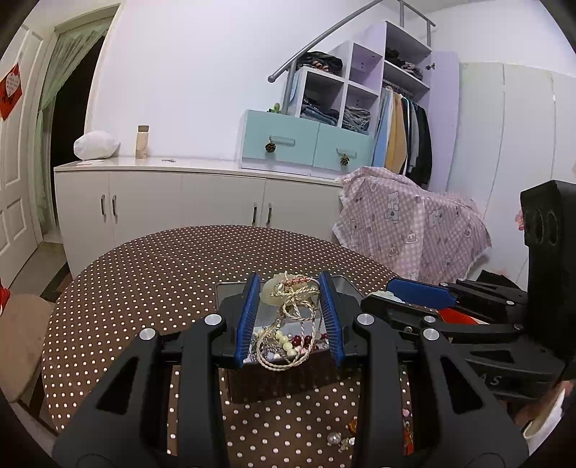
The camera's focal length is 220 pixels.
<question>Ranking pixel x=147, y=162 and pixel x=439, y=151 by distance from the camera, which comes out farther?</question>
<answer>Probably pixel x=439, y=151.</answer>
<question>Order pixel x=161, y=288 and pixel x=303, y=220 by distance to the camera: which is closest?</question>
<answer>That would be pixel x=161, y=288.</answer>
<question>Can you tell how far pixel x=367, y=185 is from the camera?</question>
<answer>The depth is 103.5 cm.</answer>
<question>Depth reading at pixel x=449, y=88?</question>
<answer>It's roughly 102.0 cm from the lens.</answer>
<question>From the camera, how far is pixel x=108, y=287?</question>
<answer>Roughly 21.4 cm from the viewpoint.</answer>
<question>How far is pixel x=147, y=162 from pixel x=161, y=288?</question>
<answer>~92.0 cm</answer>
